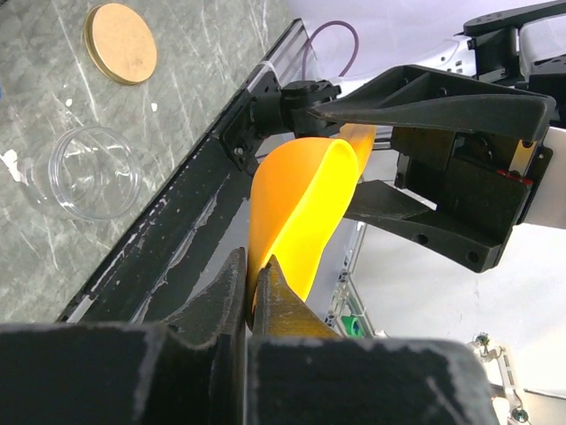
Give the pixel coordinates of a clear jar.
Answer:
[94,172]

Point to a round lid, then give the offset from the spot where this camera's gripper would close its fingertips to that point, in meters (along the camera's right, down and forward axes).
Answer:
(120, 42), offset (-0.165, -0.200, 0.255)

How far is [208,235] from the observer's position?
523 millimetres

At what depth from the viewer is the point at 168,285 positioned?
1.502ft

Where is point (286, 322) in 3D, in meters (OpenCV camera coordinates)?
(0.001, 0.023, 0.080)

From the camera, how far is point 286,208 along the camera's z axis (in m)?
0.14

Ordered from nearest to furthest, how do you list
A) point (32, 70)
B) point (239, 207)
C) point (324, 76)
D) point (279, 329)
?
point (279, 329)
point (32, 70)
point (239, 207)
point (324, 76)

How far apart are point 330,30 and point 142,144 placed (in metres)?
0.52

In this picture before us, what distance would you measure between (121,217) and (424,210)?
0.31 meters

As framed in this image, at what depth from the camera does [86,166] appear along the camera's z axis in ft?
1.24

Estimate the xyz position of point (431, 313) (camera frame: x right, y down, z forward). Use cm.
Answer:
(65.2, 44.7, 169.3)

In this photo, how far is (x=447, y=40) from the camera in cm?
55.1

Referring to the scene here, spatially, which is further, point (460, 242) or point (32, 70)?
point (32, 70)

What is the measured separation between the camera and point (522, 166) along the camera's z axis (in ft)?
0.72

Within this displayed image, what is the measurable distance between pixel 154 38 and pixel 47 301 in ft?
1.05

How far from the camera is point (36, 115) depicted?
33.9 centimetres

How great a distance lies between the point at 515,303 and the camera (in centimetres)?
147.0

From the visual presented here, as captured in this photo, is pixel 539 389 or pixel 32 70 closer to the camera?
pixel 32 70

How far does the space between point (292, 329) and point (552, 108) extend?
19.0 cm
